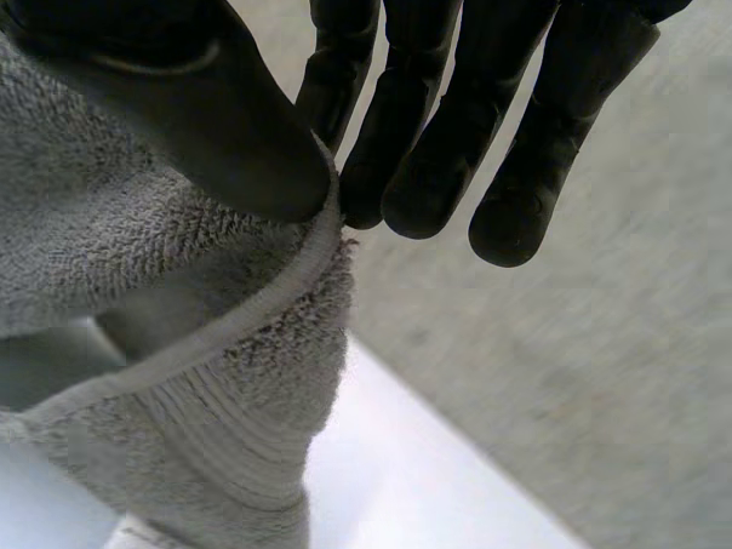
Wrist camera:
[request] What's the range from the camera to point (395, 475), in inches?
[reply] 21.5 inches
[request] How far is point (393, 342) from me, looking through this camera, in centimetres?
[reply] 73.8 centimetres
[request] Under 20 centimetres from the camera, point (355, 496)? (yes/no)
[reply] no
